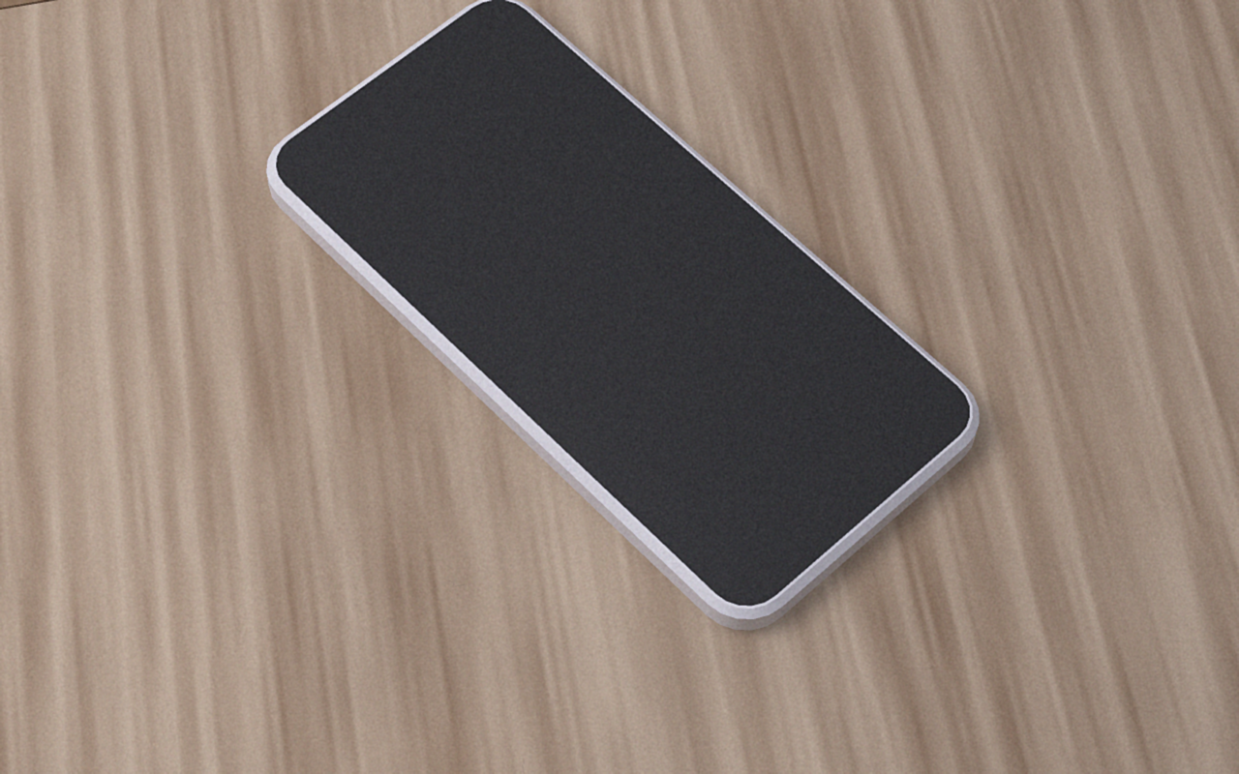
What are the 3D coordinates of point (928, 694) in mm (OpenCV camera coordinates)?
(58, 58, 512)

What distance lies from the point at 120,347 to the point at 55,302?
0.058 feet

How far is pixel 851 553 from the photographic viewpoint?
524mm

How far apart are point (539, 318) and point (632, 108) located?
5.5cm

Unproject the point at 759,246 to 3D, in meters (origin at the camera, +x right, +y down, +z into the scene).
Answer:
(0.029, -0.029, 0.552)

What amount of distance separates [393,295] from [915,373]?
10.6 cm

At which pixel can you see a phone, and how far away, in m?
[625, 310], 0.544 m

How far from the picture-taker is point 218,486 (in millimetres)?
532

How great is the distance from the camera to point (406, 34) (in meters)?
0.588

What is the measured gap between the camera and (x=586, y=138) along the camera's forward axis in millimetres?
565

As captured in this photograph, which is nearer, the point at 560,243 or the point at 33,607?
the point at 33,607

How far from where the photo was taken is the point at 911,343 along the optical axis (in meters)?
0.541

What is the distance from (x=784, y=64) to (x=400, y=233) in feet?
0.312

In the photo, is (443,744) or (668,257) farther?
(668,257)

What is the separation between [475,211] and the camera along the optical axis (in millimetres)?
555

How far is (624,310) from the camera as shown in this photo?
0.544 m

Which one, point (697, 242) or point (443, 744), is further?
point (697, 242)

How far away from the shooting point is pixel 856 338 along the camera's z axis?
0.542 meters
